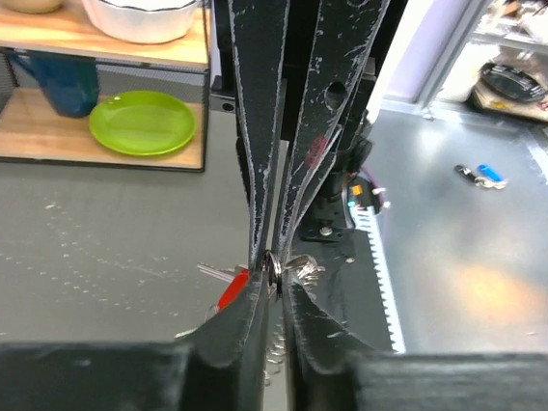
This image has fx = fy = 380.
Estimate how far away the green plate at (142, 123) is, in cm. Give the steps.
Physical size ~ 15.1 cm
Edges: (89, 123), (196, 123)
Apparent size = 196 - 89 = 107 px
Distance from the camera = focal length * physical size / apparent size = 380 * 15.1 / 107 = 53.6 cm
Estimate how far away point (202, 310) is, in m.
0.425
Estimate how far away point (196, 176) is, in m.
0.551
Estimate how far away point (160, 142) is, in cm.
55.3
